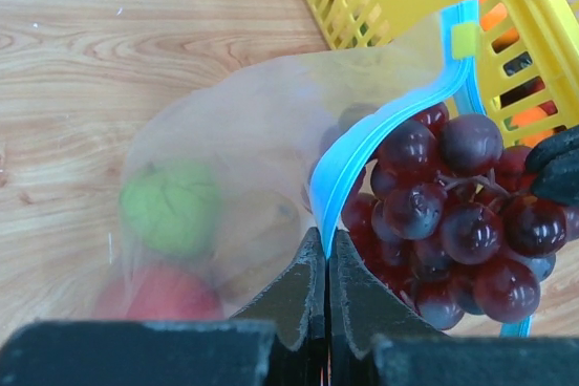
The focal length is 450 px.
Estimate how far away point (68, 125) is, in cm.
34.2
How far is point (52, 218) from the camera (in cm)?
32.2
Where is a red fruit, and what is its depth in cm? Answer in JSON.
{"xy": [165, 294], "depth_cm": 32.4}
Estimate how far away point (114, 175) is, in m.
0.346
